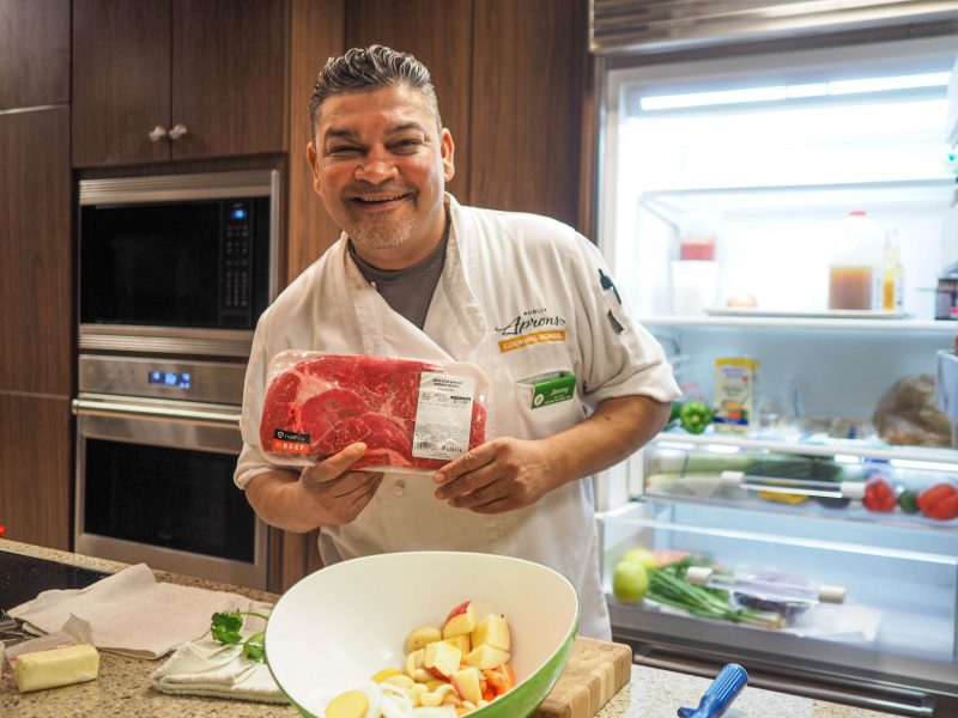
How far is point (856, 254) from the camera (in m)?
2.332
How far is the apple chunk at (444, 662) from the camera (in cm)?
96.9
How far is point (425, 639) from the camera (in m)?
1.061
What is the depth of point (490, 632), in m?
1.027
